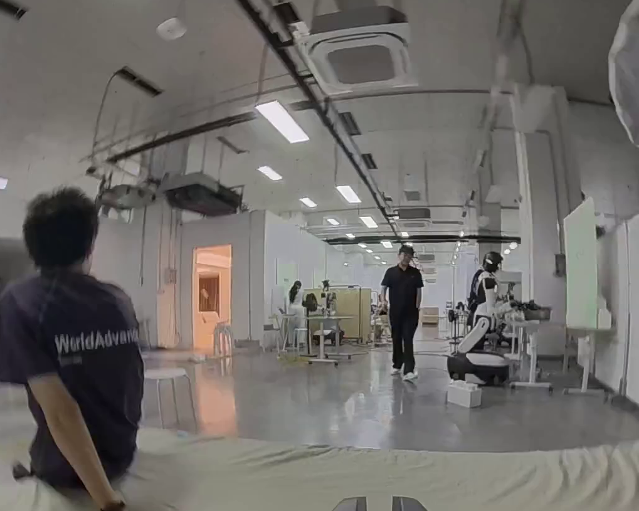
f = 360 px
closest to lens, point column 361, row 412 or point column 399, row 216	point column 361, row 412
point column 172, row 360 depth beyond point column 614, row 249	9.2 feet
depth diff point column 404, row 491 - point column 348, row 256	-23.4 feet
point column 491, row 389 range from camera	11.0 feet
